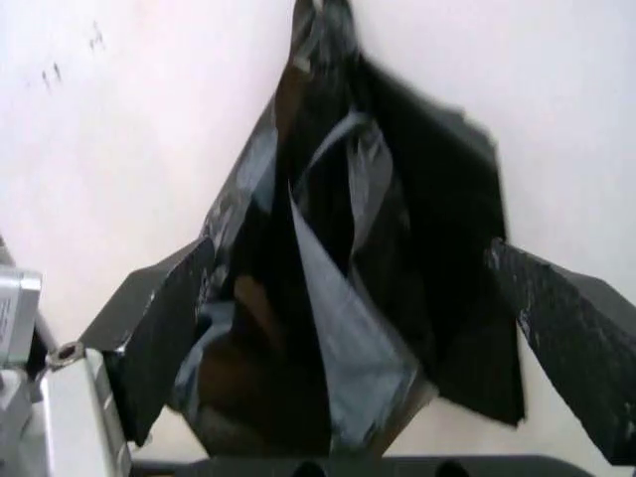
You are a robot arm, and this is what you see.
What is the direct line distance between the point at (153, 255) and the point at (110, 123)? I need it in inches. 6.3 in
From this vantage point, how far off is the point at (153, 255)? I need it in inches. 20.6 in
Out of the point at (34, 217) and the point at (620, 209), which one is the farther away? The point at (34, 217)
